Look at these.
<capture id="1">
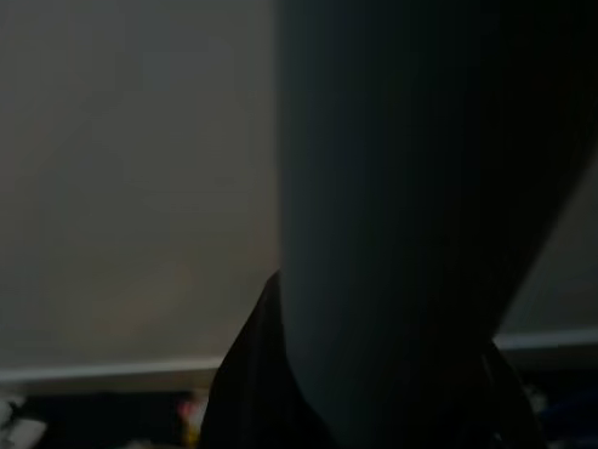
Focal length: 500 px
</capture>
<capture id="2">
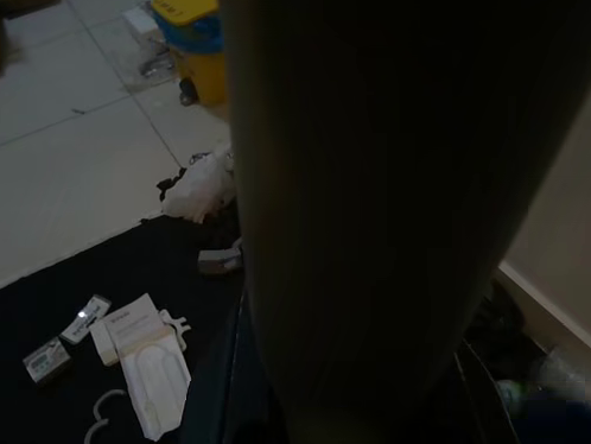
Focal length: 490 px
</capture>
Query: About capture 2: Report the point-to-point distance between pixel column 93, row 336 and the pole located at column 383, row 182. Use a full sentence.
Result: The vector from pixel column 93, row 336 to the pole located at column 383, row 182 has a length of 51.0 cm.
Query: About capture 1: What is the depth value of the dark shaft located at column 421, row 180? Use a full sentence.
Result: Relative to the camera, the dark shaft located at column 421, row 180 sits at a depth of 4.8 cm.
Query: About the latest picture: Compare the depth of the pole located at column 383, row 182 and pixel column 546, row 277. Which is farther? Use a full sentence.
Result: Between the pole located at column 383, row 182 and pixel column 546, row 277, the one lying at greater depth is pixel column 546, row 277.
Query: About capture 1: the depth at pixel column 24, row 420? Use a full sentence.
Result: Along the camera's viewing axis, pixel column 24, row 420 is 56.4 cm out.
